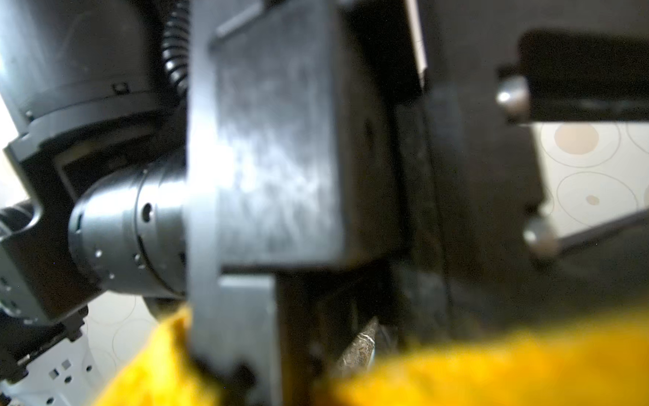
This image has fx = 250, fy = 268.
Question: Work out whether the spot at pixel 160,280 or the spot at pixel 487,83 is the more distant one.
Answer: The spot at pixel 160,280

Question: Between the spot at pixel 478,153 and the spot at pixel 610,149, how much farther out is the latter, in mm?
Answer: 370 mm

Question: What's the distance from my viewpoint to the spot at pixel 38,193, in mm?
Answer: 90 mm

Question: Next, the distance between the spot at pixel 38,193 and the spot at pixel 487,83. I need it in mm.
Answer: 144 mm

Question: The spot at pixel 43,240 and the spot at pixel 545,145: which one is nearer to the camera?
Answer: The spot at pixel 43,240

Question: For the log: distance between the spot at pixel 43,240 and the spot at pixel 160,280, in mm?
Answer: 59 mm

